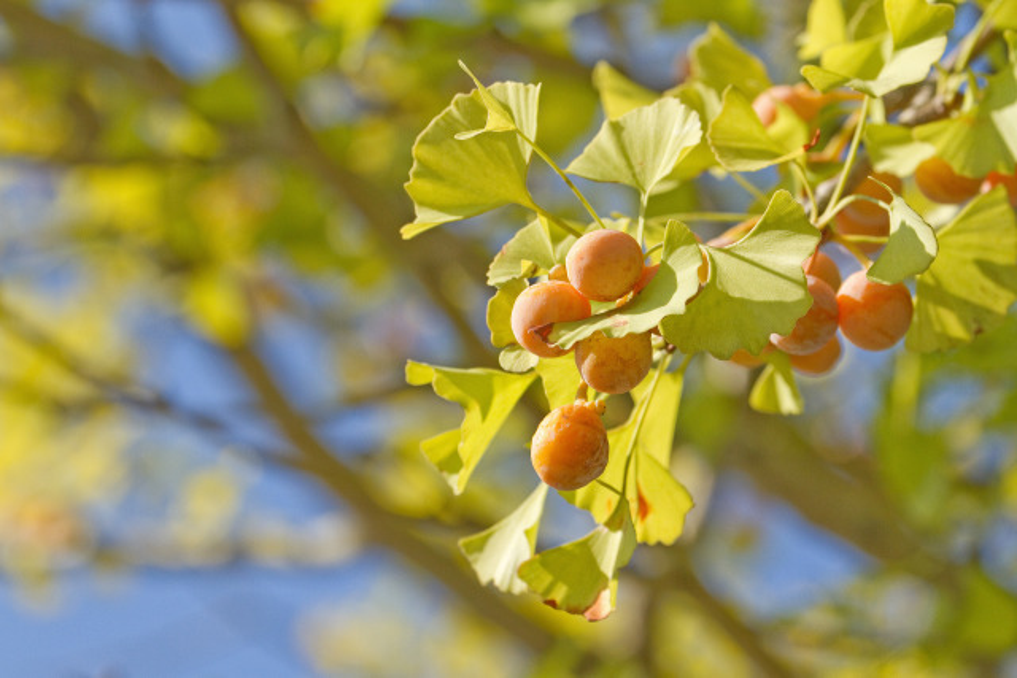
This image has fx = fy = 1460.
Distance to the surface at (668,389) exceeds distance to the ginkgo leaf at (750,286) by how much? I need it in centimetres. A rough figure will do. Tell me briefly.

Roughly 8 cm.

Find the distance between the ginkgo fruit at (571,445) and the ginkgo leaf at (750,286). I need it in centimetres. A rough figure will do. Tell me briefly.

Roughly 7 cm in a straight line.

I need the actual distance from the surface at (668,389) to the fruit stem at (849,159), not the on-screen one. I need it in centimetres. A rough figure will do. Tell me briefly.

I'd say 10 cm.

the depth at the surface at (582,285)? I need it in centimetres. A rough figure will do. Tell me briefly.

Maybe 42 cm.

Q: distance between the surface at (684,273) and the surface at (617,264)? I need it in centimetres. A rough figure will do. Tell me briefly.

The distance is about 2 cm.

